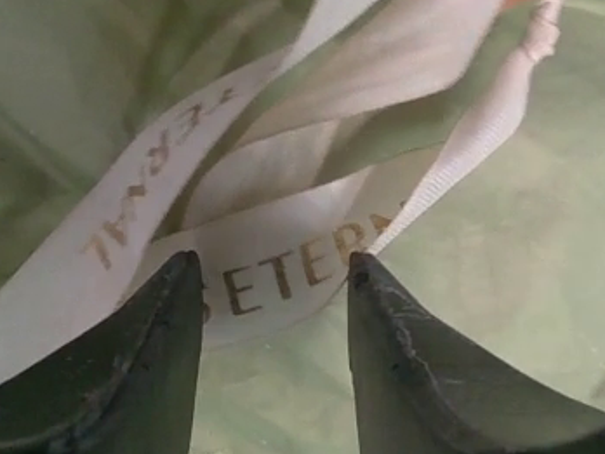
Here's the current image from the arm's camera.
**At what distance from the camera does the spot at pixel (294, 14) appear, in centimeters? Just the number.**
14.9

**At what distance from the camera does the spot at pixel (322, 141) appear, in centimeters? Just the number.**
14.0

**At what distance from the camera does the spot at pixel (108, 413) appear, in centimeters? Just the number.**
7.4

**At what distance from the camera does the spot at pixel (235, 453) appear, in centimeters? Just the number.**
19.2

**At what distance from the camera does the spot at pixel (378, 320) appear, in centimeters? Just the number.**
10.9

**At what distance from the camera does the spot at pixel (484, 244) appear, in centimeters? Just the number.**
17.7

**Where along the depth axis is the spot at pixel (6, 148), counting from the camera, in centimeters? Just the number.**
16.3

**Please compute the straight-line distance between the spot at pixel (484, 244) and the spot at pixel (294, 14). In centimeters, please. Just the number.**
7.0

